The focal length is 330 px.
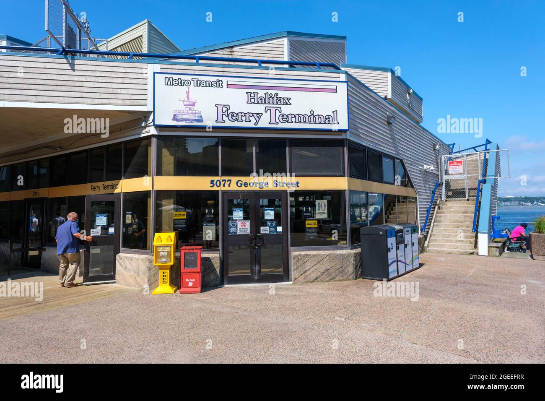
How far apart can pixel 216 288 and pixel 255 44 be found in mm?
9437

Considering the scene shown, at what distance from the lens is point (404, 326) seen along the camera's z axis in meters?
5.26

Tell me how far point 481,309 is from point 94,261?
8975 mm

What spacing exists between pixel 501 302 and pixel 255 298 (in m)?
4.97

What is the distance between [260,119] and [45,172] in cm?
815

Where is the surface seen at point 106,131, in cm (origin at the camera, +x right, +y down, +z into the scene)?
(-451, -186, 895)

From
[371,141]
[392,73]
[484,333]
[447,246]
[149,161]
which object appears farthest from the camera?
[392,73]

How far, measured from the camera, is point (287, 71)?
884 cm

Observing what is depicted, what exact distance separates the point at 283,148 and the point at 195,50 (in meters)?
7.23

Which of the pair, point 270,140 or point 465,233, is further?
point 465,233

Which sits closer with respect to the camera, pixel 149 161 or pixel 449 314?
pixel 449 314

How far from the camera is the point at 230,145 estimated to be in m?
8.55

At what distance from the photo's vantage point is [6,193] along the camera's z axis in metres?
12.9

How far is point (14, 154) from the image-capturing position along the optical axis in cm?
1223

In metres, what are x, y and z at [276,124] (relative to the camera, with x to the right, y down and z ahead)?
(0.09, -1.98, 8.56)

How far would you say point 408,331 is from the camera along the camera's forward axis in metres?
5.02

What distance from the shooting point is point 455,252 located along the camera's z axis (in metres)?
13.5

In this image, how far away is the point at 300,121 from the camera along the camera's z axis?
28.5 feet

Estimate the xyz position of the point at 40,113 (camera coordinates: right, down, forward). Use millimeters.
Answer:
(-5669, -2125, 8047)

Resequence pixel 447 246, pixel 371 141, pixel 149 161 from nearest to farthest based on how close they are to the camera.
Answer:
pixel 149 161 → pixel 371 141 → pixel 447 246

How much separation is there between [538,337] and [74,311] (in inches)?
304

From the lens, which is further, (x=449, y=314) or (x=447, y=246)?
(x=447, y=246)

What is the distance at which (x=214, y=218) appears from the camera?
830 cm
